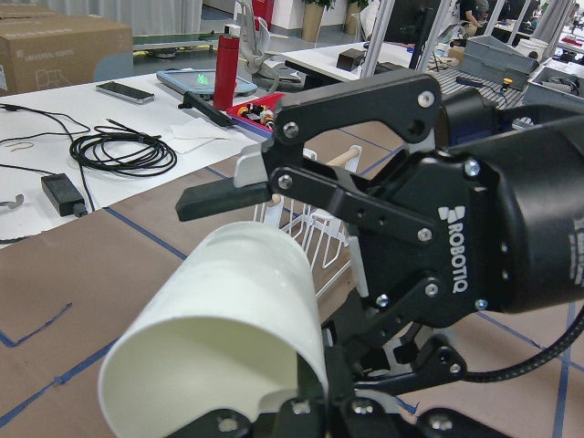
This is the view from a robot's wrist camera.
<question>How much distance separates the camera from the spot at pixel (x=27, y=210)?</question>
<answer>778 mm</answer>
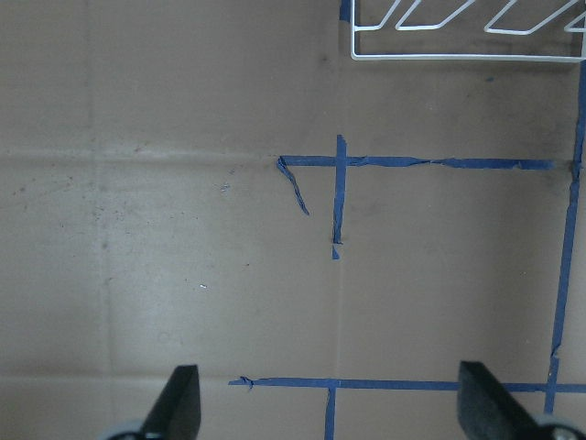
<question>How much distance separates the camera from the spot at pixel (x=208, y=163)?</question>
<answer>435 mm</answer>
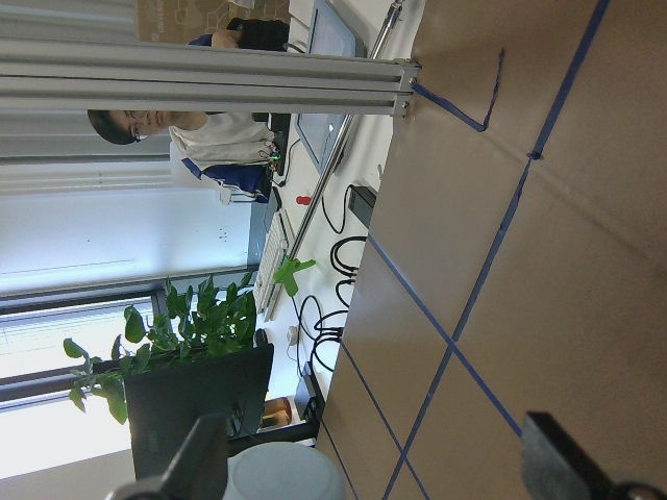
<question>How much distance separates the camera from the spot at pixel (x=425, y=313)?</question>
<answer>641 mm</answer>
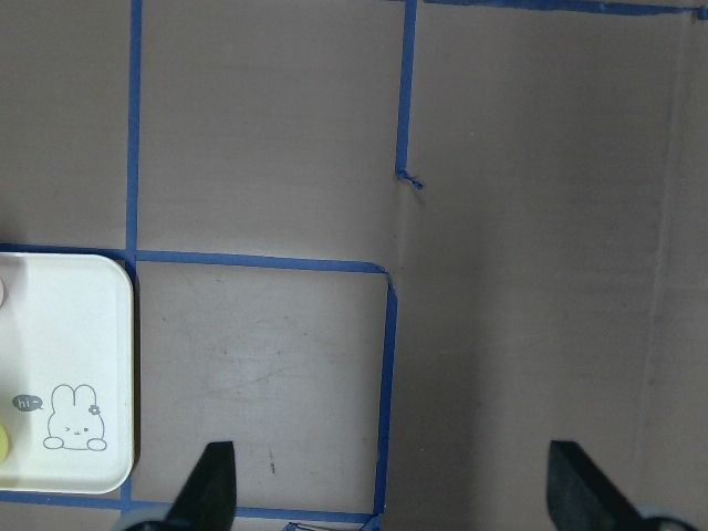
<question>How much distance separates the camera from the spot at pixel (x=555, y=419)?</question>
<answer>479 mm</answer>
